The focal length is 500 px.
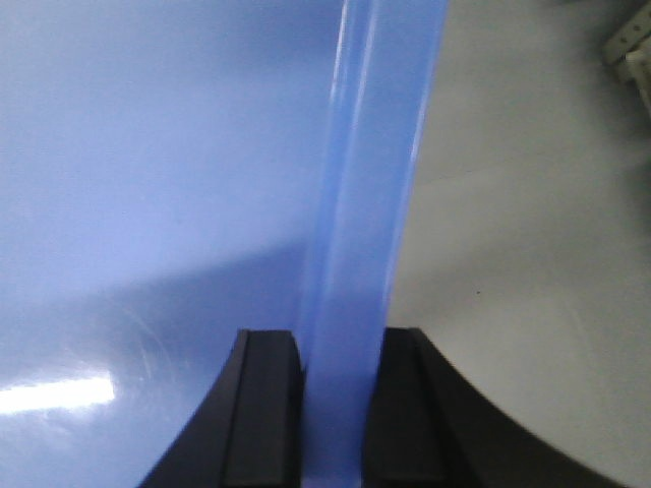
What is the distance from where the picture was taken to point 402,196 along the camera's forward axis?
0.107 metres

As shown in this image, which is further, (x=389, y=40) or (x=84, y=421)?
(x=84, y=421)

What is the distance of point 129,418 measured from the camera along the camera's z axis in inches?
6.55

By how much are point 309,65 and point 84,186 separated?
0.276 ft

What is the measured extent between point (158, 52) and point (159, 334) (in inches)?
3.67

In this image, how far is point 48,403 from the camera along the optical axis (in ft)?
0.535

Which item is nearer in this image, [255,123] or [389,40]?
[389,40]

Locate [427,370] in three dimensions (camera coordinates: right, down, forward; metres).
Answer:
(0.019, 0.026, 0.091)

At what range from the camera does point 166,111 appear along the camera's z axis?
16.5 cm

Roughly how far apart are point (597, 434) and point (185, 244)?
1082 mm

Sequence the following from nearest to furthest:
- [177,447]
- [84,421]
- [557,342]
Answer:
[177,447] < [84,421] < [557,342]

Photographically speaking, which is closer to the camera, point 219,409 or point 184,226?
point 219,409

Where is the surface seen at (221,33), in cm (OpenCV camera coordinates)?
(-3.5, -6.6, 17.2)

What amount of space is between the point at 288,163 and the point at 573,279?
0.992 meters

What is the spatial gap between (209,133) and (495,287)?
0.907 metres

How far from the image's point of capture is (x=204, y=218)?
0.541ft

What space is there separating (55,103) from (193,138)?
0.152 ft

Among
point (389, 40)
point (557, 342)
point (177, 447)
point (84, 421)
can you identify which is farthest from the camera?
point (557, 342)

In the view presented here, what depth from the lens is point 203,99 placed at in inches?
6.57

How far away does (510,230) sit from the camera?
3.360ft

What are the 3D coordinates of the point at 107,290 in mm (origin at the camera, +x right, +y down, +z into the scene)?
(-68, 20, 160)

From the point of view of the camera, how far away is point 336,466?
0.094m

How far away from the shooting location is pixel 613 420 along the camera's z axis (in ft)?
3.423
